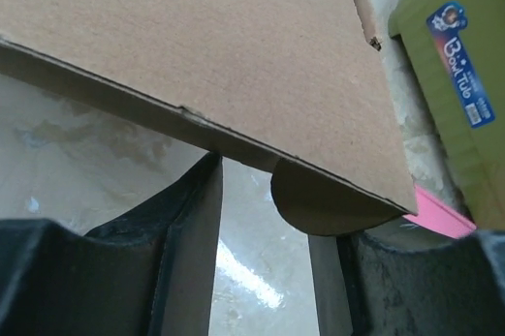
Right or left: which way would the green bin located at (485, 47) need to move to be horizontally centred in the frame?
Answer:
left
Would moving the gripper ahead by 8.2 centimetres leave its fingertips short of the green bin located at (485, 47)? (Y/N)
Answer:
Y
